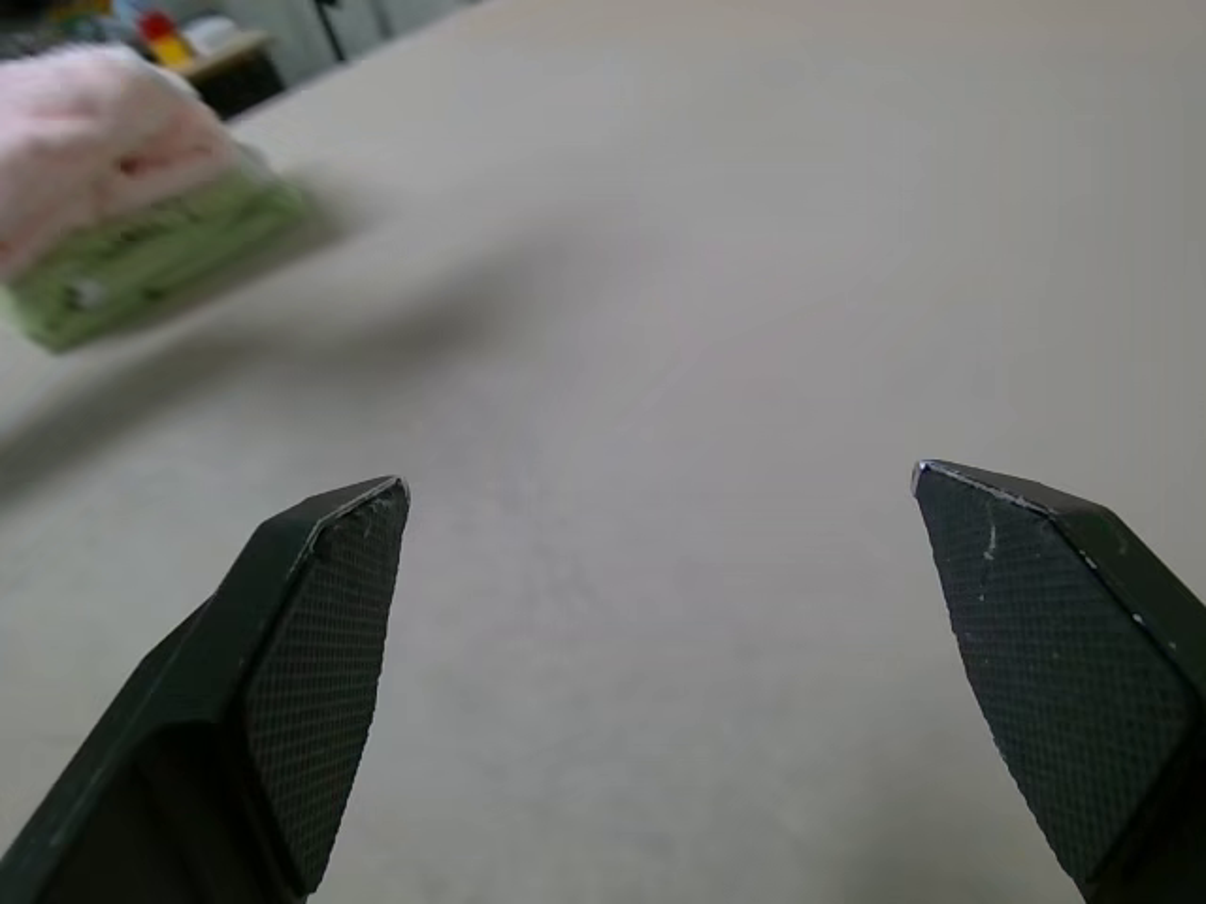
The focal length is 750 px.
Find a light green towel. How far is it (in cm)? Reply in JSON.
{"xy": [119, 268], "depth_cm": 39.2}
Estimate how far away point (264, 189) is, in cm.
42.6
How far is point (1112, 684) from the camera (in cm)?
6.5
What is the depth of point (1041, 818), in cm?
7.4
